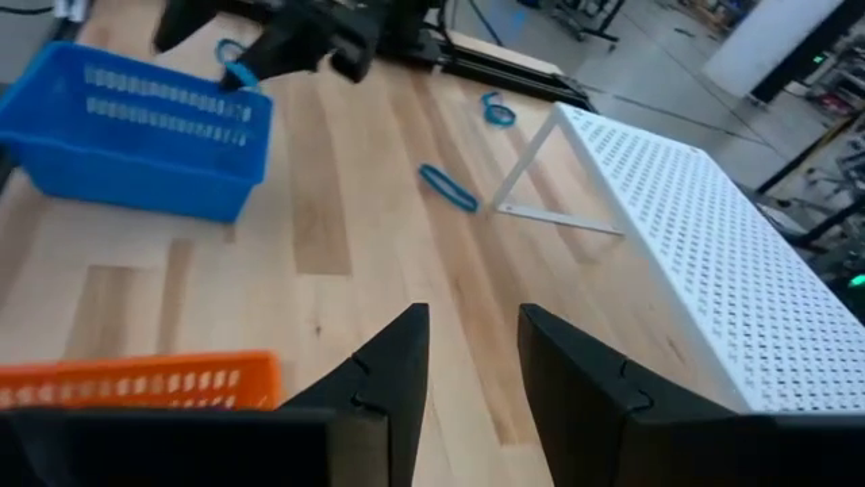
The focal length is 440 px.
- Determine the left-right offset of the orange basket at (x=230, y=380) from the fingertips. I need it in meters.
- 0.118 meters left or so.
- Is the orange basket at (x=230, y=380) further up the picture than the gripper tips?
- No.
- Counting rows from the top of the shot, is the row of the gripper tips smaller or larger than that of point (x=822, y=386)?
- The row number is smaller for the gripper tips.
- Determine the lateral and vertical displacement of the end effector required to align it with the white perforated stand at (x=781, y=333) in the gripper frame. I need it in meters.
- It's 0.228 meters right and 0.106 meters down in the gripper's frame.
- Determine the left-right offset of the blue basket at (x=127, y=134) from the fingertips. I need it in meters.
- 0.264 meters left or so.
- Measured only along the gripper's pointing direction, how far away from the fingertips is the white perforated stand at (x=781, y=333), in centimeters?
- I'd say 16.4 centimeters.
